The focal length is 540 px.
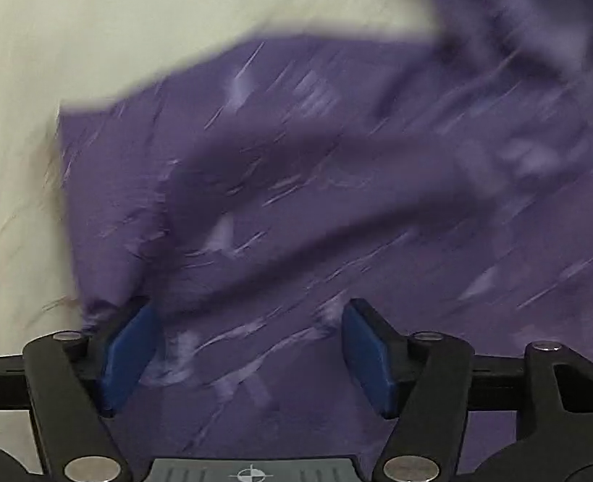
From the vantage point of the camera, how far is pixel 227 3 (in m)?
0.246

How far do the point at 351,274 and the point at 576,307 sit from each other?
9.4cm

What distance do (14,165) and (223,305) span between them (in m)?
0.092

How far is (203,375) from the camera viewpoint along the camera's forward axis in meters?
0.142

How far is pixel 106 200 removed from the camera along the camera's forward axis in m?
0.154

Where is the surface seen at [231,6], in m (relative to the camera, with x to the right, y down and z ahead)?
(-0.031, -0.115, 0.245)

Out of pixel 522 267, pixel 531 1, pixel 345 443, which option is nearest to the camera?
pixel 345 443

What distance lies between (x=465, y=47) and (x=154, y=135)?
0.560 ft

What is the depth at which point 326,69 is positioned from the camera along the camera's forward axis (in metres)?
0.216

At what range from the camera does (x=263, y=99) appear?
0.194 m

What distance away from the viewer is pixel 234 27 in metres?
0.238

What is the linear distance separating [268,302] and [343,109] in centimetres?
8.8

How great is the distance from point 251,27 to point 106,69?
0.245 feet

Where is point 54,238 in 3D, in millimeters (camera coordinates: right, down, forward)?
(-78, 0, 163)

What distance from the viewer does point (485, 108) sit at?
9.28 inches

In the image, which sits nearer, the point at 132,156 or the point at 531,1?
the point at 132,156

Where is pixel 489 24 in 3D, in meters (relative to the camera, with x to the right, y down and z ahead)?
(0.107, -0.116, 0.265)

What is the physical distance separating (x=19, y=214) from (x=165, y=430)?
89 millimetres

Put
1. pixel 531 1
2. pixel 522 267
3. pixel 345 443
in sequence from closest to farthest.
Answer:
pixel 345 443
pixel 522 267
pixel 531 1

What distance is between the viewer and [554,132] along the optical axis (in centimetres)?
24.2

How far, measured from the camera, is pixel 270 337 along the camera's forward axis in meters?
0.153

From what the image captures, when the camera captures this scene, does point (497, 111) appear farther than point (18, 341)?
Yes
